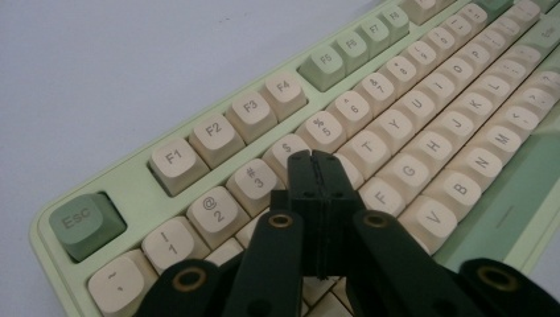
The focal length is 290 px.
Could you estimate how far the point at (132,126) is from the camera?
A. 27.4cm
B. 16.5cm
B.
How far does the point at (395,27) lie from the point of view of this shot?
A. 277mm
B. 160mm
B.
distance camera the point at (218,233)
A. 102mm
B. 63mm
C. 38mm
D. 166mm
A.
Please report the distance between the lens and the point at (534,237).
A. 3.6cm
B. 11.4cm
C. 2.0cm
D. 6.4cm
B.
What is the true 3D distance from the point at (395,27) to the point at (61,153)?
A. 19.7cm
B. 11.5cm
A.
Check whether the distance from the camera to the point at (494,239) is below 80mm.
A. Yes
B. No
B.
